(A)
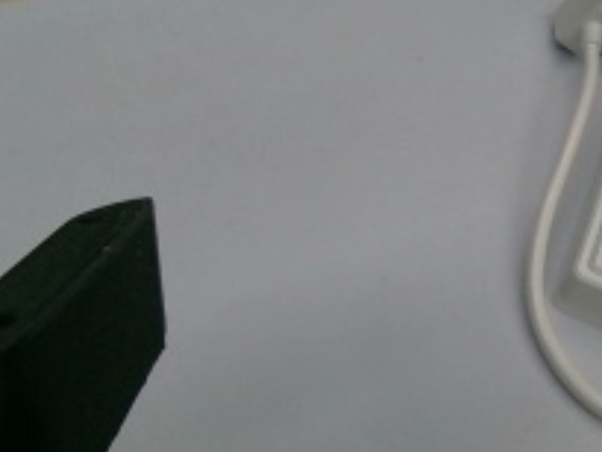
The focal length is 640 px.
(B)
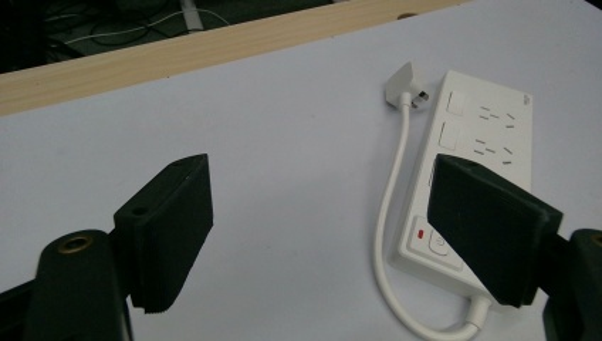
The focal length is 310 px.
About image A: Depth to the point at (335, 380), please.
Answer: Around 236 millimetres.
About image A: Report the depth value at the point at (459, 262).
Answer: Around 266 millimetres.
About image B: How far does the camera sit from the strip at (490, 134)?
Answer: Around 271 millimetres.
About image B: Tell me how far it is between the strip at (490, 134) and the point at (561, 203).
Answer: Around 83 millimetres.
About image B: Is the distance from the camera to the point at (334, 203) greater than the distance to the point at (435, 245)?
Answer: Yes.
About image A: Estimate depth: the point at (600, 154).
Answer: Around 299 millimetres.
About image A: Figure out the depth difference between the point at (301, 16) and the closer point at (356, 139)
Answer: Around 54 millimetres.
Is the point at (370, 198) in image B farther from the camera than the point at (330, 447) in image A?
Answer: Yes.
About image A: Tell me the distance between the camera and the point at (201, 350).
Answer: Around 244 millimetres.
